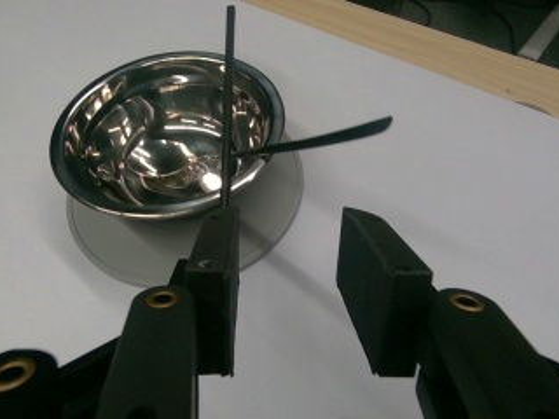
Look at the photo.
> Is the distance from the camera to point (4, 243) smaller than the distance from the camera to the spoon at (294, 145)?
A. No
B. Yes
A
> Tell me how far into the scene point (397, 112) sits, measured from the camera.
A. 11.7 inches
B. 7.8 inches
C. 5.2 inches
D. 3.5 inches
A
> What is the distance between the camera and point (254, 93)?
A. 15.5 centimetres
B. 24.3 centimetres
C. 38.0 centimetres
B
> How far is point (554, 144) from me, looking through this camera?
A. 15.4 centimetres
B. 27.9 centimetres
B
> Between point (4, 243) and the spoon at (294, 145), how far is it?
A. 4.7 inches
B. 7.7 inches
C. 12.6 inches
B
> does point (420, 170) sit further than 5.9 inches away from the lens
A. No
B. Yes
B
